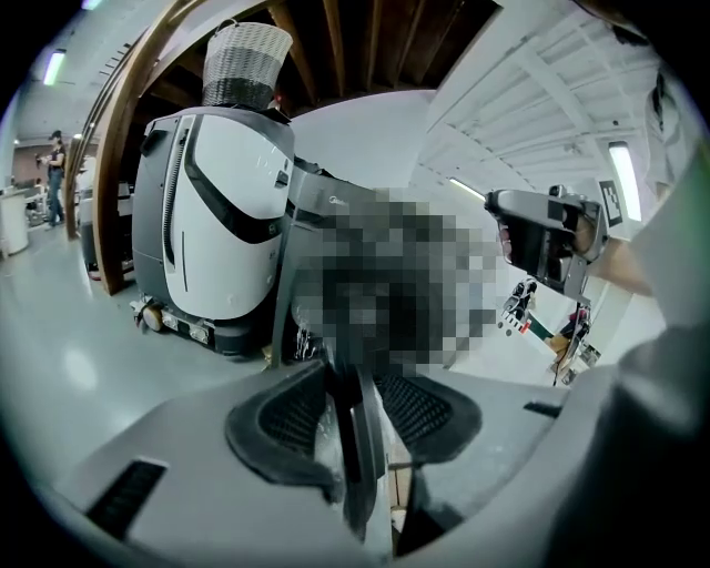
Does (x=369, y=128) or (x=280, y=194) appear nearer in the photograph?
(x=280, y=194)

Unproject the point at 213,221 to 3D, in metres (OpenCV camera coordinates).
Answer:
(-0.480, -0.214, 0.461)

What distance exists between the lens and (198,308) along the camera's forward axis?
1.801 feet

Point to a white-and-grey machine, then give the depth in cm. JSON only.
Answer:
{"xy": [223, 212], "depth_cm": 46.9}

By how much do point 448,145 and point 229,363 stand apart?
4.037 metres

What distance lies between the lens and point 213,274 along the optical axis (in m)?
0.529

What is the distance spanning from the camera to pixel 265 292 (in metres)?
0.835

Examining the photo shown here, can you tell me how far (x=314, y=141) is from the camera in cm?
139.1

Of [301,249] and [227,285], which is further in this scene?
[227,285]

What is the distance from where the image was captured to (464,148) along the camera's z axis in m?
2.064

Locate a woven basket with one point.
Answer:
(246,66)

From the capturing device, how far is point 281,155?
0.560 m

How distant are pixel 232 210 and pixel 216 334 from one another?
53.3 cm

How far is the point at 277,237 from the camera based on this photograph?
823 mm

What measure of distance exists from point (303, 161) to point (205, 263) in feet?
3.407

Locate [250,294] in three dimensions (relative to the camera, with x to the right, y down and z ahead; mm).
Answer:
(-459, 51, 682)

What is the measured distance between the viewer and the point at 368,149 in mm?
1470

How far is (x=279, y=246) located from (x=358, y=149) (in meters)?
1.405

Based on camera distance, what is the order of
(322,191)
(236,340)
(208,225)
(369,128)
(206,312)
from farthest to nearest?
(369,128)
(236,340)
(206,312)
(208,225)
(322,191)
